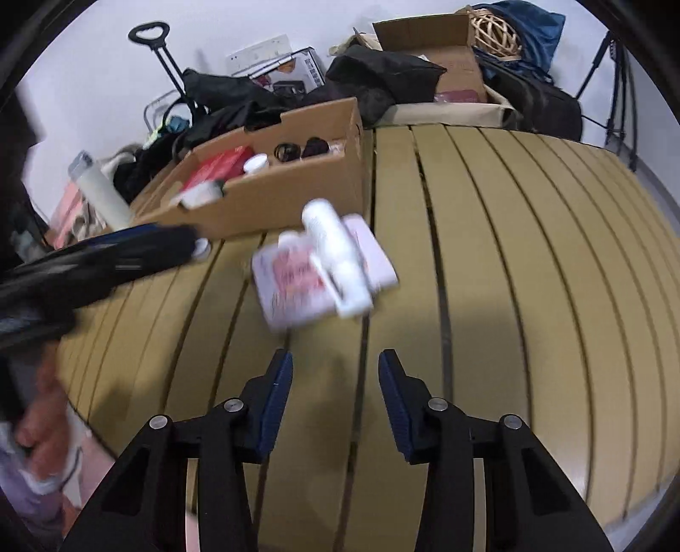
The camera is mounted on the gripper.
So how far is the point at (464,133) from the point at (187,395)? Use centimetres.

48.2 cm

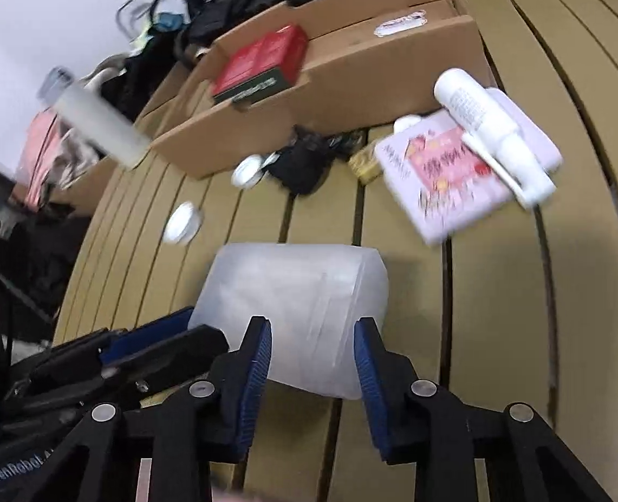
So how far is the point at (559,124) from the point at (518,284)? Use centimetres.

12.1 cm

